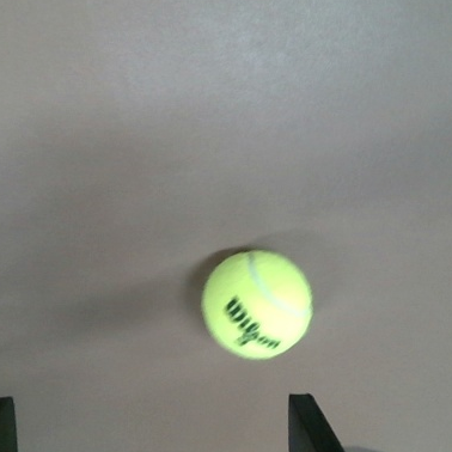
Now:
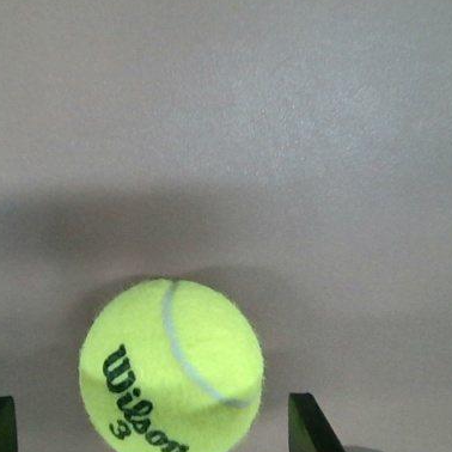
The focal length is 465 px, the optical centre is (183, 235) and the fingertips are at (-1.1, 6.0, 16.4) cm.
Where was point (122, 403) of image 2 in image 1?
[240, 327]
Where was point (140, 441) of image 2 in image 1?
[253, 344]
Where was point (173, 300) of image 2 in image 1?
[255, 266]
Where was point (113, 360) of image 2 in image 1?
[231, 305]
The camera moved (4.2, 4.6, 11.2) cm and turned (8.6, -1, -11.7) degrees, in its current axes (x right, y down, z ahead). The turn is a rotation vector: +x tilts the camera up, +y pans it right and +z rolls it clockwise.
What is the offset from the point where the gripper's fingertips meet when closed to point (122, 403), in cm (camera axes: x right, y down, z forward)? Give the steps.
Same point in image 1: (240, 327)
Lens distortion: small
Corrected for the turn = (240, 327) rotated by (-8.6, 1, 11.7) degrees = (223, 413)
Shift in x = 223 - 122 = 101 px
Pixels from centre = 223 - 183 = 40 px
Depth = (focal length * move right - pixels from centre * move ahead) / shift = (465 * 4.2 - 40 * 11.2) / 101 = (1953 - 448) / 101 = 1505 / 101 = 14.9 cm
Right of the camera = (x - centre x) * depth / focal length = (122 - 183) * 14.9 / 465 = -2.0 cm
Down from the camera = (y - centre y) * depth / focal length = (403 - 235) * 14.9 / 465 = 5.4 cm
From the fingertips = (right, down, depth) - fingertips = (-2.0, 5.4, 14.9) - (-1.1, 6.0, 16.4) = (-0.9, -0.6, -1.5) cm
Between the fingers? yes
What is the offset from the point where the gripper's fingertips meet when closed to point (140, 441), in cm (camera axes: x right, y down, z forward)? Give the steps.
Same point in image 1: (253, 344)
Lens distortion: small
Corrected for the turn = (253, 344) rotated by (-8.6, 1, 11.7) degrees = (233, 435)
Shift in x = 233 - 140 = 93 px
Pixels from centre = 233 - 183 = 50 px
Depth = (focal length * move right - pixels from centre * move ahead) / shift = (465 * 4.2 - 50 * 11.2) / 93 = (1953 - 560) / 93 = 1393 / 93 = 15.0 cm
Right of the camera = (x - centre x) * depth / focal length = (140 - 183) * 15.0 / 465 = -1.4 cm
Down from the camera = (y - centre y) * depth / focal length = (441 - 235) * 15.0 / 465 = 6.6 cm
From the fingertips = (right, down, depth) - fingertips = (-1.4, 6.6, 15.0) - (-1.1, 6.0, 16.4) = (-0.3, 0.6, -1.4) cm
Between the fingers? yes
